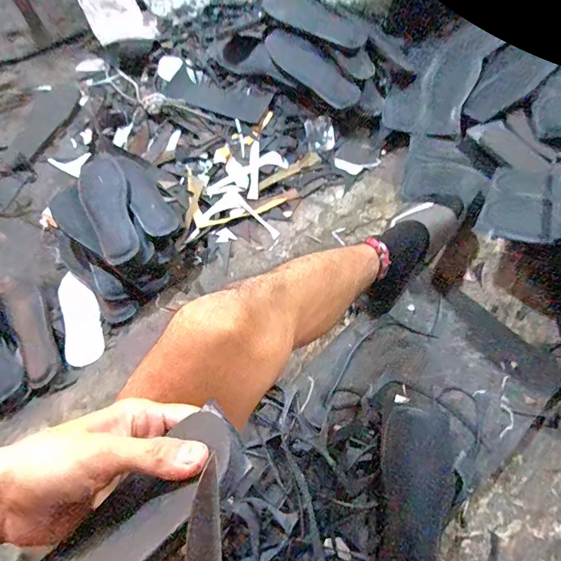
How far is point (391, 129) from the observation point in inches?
31.97

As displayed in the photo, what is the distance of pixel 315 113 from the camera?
2.802 ft

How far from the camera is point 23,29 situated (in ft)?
3.46

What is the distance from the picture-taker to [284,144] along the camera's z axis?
851 mm

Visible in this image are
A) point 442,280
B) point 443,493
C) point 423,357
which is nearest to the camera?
point 443,493

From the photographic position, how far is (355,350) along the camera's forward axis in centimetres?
62.7

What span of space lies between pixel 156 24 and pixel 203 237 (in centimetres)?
66.8

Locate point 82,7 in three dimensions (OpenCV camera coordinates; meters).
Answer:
(-0.550, -0.760, 1.064)

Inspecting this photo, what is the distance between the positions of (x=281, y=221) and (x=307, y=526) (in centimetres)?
52.8

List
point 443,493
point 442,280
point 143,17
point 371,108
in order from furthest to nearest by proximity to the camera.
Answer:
point 143,17
point 371,108
point 442,280
point 443,493

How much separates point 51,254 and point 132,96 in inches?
16.67

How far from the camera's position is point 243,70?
0.90 metres

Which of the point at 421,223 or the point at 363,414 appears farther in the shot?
the point at 421,223

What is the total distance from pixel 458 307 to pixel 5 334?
815 mm

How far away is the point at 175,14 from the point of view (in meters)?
1.02

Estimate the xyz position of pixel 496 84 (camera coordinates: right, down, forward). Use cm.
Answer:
(44.2, -40.1, 78.2)

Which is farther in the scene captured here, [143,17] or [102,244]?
[143,17]

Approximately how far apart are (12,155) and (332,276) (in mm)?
889

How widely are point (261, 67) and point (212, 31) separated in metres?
0.23

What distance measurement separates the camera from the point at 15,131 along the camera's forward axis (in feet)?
3.14

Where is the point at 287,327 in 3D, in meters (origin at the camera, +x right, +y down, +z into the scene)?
(0.007, 0.043, 0.346)

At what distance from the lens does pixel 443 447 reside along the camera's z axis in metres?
0.56
